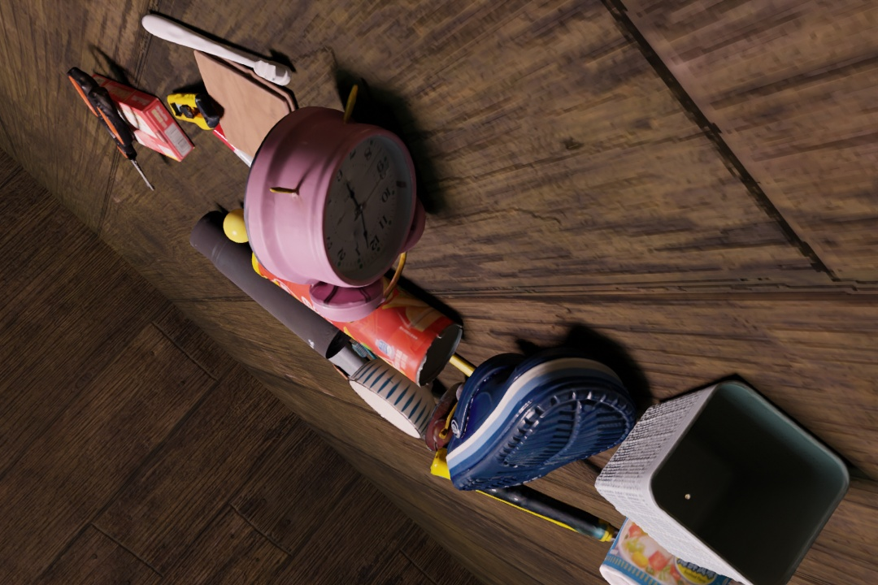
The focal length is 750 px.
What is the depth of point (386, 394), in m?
0.910
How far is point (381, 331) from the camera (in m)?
0.692
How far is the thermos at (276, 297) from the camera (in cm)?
96.4
